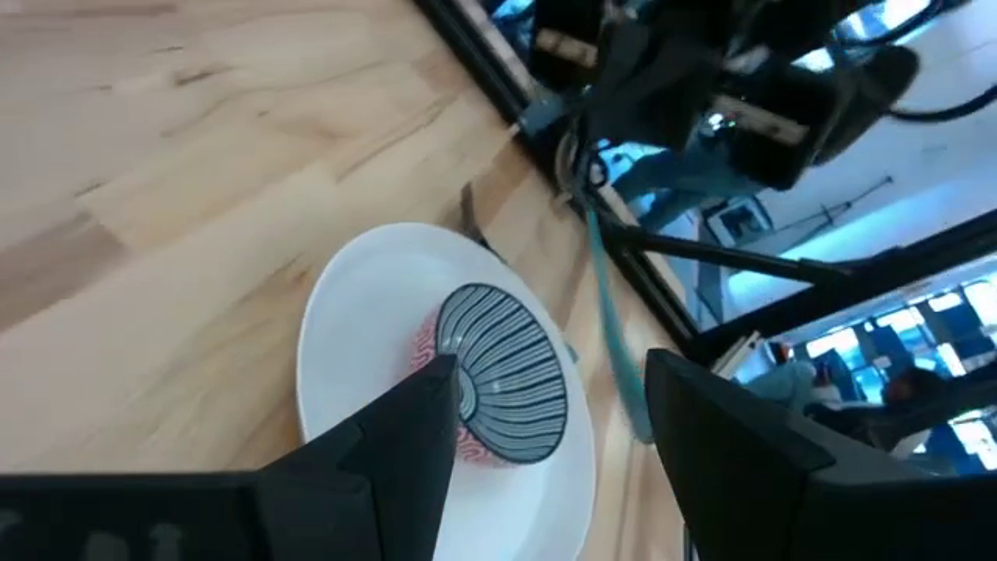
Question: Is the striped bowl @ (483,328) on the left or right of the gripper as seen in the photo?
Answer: Left.

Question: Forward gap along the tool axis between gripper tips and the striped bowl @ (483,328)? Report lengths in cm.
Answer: 23.7 cm.

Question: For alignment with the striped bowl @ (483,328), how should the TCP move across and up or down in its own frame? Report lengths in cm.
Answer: Left 2.6 cm, down 9.7 cm.

